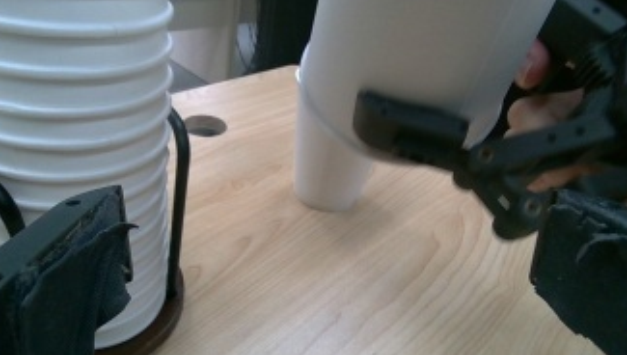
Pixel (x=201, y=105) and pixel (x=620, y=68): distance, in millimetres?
429 mm.
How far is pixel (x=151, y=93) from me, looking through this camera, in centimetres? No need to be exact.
16 cm.
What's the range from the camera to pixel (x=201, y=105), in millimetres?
503 mm.
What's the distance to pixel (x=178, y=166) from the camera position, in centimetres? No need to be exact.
21 cm.
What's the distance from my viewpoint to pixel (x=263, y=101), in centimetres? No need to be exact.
54 cm.
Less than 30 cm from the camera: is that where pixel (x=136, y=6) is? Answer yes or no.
Yes.
